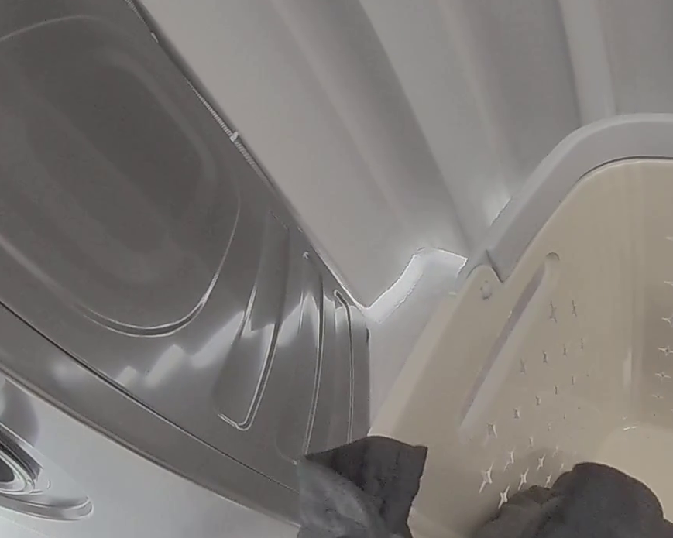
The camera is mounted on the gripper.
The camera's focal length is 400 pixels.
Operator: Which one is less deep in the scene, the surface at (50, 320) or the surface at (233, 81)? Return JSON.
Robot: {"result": "surface at (50, 320)"}
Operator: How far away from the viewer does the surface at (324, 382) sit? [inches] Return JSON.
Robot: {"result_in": 18.4}
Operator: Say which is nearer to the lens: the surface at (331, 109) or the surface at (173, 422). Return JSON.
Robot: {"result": "surface at (173, 422)"}
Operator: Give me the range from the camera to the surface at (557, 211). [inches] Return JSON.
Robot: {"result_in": 7.5}
